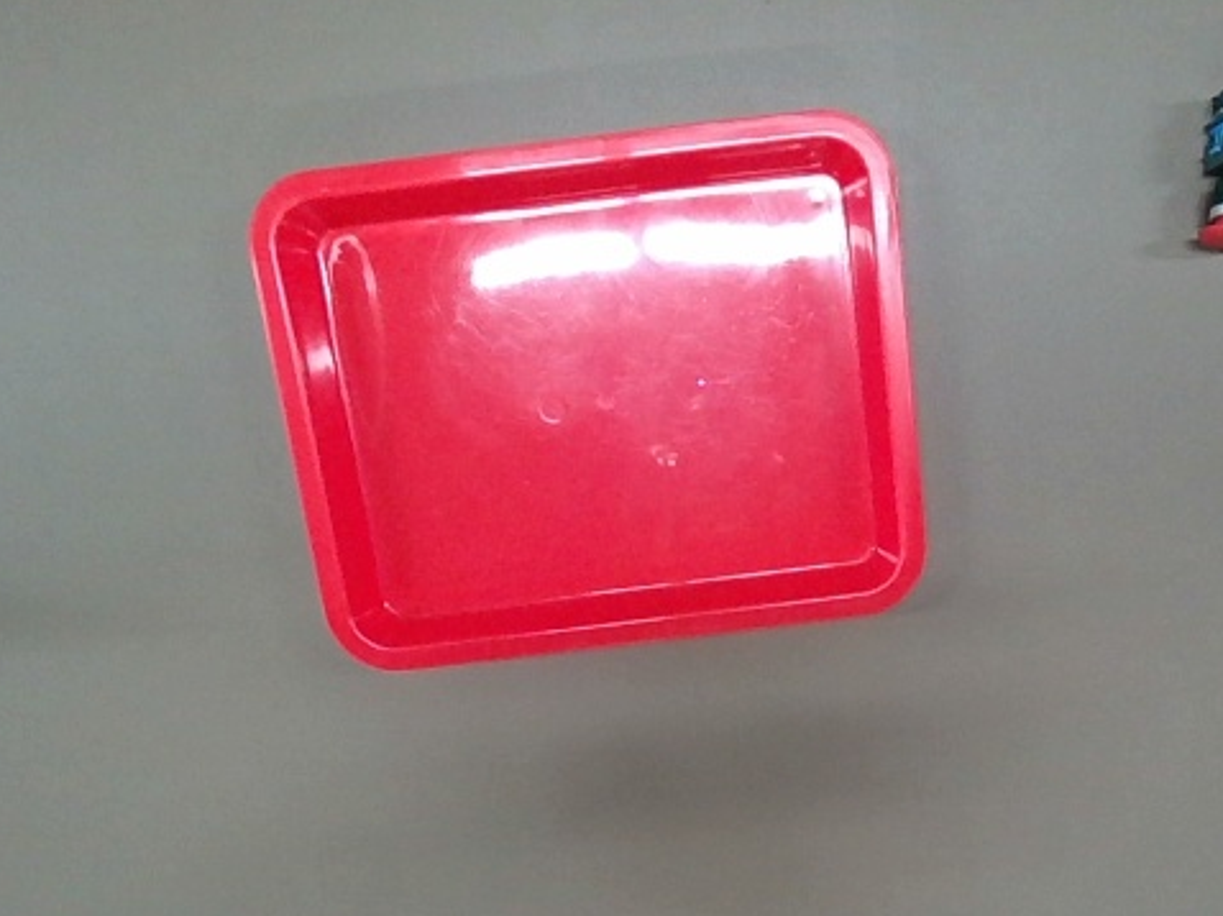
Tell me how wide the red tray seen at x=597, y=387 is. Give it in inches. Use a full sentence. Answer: The width of the red tray seen at x=597, y=387 is 13.0 in.
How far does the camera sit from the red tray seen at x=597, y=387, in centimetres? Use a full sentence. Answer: The red tray seen at x=597, y=387 is at a depth of 54.9 cm.
